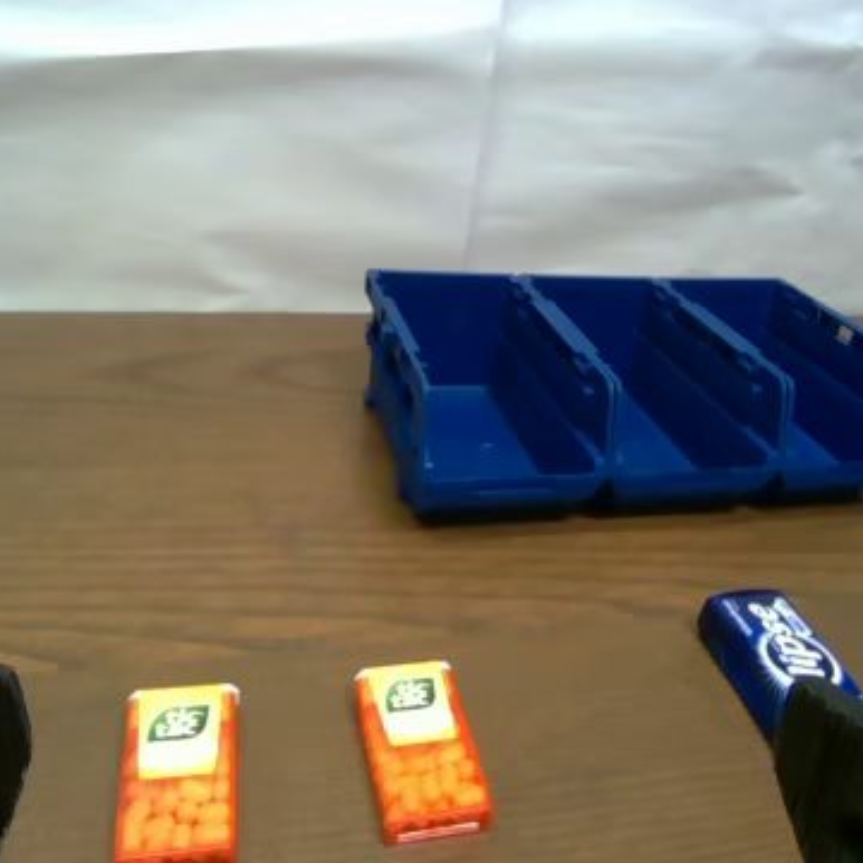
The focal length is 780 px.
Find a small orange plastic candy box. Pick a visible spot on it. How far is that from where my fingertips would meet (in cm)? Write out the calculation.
Where the fingertips would meet: at (388, 721), depth: about 9.6 cm
Small orange plastic candy box: at (176, 818), depth: about 24.3 cm
Forward = object depth - fingertip depth = 24.3 - 9.6 = 14.7 cm
Right of the fingertips: about -6.6 cm
Down from the fingertips: about 8.5 cm
Straight-line distance = sqrt(forward^2 + right^2 + down^2) = sqrt(14.7^2 + (-6.6)^2 + 8.5^2) = 18.2 cm
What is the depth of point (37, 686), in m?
0.296
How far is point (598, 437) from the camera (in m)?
0.391
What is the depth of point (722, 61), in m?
0.571
